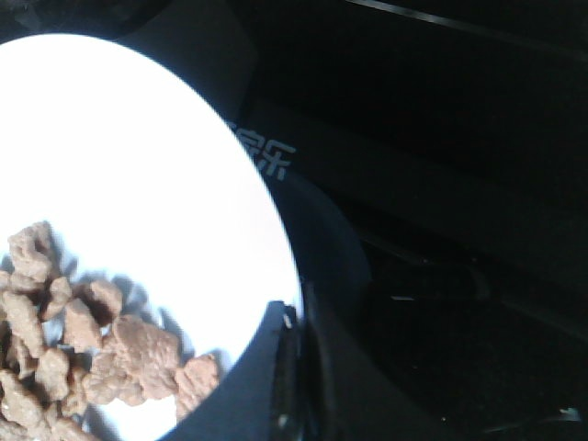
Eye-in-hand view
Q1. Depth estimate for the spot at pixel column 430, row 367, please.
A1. 6.6 inches.

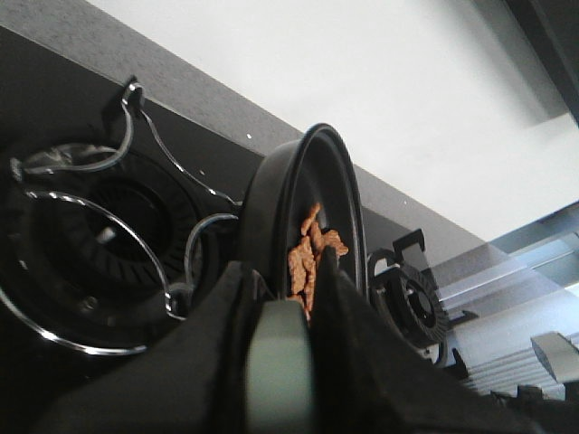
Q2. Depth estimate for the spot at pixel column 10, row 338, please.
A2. 10.0 inches.

